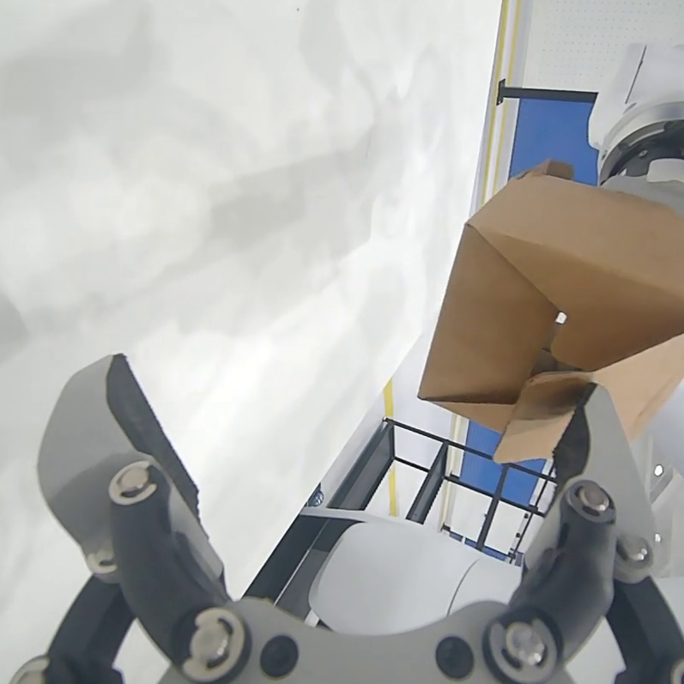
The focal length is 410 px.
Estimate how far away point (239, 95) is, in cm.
19.1
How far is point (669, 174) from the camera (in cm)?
20.2
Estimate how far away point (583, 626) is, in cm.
6.3
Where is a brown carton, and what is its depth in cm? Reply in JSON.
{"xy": [632, 280], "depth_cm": 12.0}
